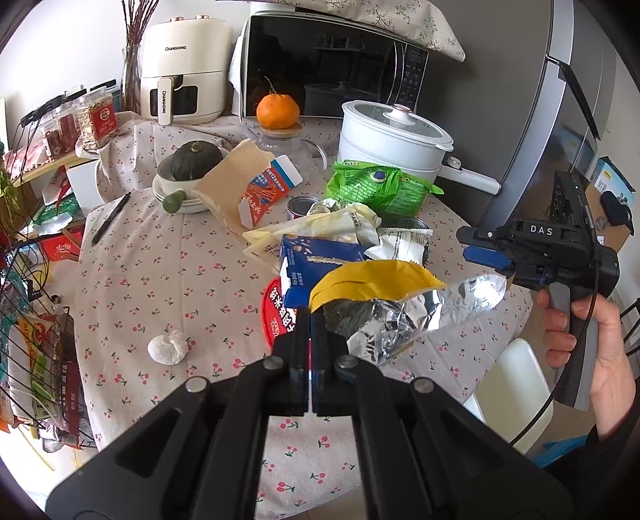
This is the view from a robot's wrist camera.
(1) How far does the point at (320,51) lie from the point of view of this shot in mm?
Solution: Roughly 401 mm from the viewpoint.
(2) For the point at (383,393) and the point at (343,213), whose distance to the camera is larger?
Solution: The more distant is the point at (343,213).
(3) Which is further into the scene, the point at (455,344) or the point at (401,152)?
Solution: It would be the point at (401,152).
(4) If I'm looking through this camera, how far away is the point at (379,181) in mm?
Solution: 282 mm, roughly.
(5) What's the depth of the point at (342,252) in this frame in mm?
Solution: I'd estimate 262 mm.
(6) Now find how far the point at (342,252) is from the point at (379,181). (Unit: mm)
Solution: My estimate is 101 mm.
